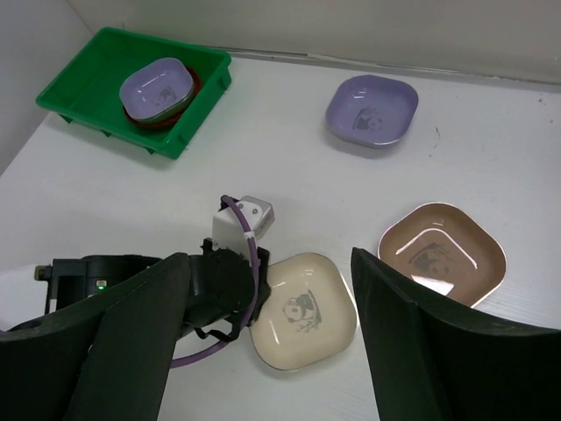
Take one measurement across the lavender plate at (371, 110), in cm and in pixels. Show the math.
True span ≈ 13.9 cm
Opposite edges: (333, 100), (410, 120)
Apparent span = sqrt((410 - 333)^2 + (120 - 100)^2) = 80 px
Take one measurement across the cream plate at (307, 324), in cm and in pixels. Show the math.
True span ≈ 14.7 cm
Opposite edges: (280, 262), (318, 360)
Apparent span = sqrt((318 - 280)^2 + (360 - 262)^2) = 105 px
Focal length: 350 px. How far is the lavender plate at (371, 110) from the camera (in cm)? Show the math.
Depth = focal length * true span / apparent span = 350 * 13.9 / 80 = 60.8 cm
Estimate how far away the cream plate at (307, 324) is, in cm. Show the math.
Depth = focal length * true span / apparent span = 350 * 14.7 / 105 = 49.0 cm
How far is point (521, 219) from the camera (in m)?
0.49
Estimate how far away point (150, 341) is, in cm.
10.4
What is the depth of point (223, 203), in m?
0.40
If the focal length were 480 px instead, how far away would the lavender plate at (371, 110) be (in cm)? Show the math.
Depth = focal length * true span / apparent span = 480 * 13.9 / 80 = 83.4 cm
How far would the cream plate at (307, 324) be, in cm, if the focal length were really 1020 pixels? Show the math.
Depth = focal length * true span / apparent span = 1020 * 14.7 / 105 = 142.8 cm
